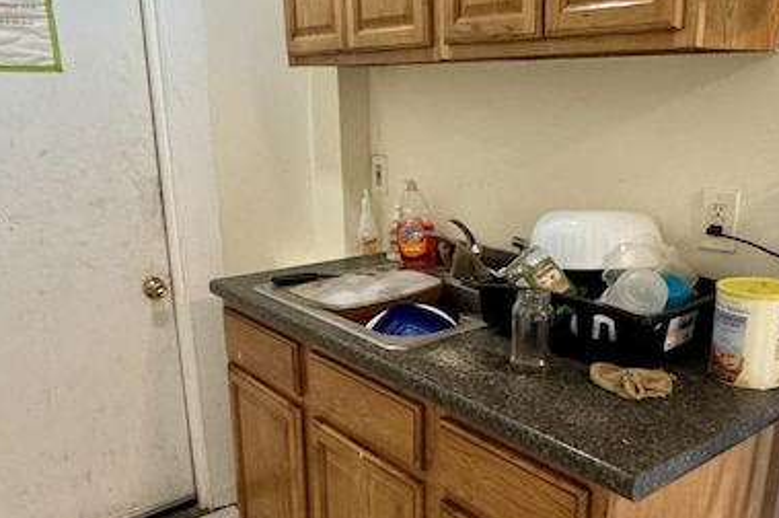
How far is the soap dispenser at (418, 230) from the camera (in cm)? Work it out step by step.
Edges: (414, 181), (414, 268)
Actual size ≈ 25.9 cm
Size in pixels = 268 - 181 = 87 px
Focal length ≈ 690 px
Distance = focal length × actual size / size in pixels = 690 × 25.9 / 87 = 205.4 cm
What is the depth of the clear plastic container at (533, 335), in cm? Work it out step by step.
Edges: (533, 289), (527, 372)
Actual size ≈ 16.6 cm
Size in pixels = √((533 - 527)² + (372 - 289)²) = 83 px
Distance = focal length × actual size / size in pixels = 690 × 16.6 / 83 = 138.0 cm
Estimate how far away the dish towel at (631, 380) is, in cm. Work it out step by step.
Edges: (589, 378), (674, 387)
Actual size ≈ 15.1 cm
Size in pixels = √((674 - 589)² + (387 - 378)²) = 85 px
Distance = focal length × actual size / size in pixels = 690 × 15.1 / 85 = 122.6 cm
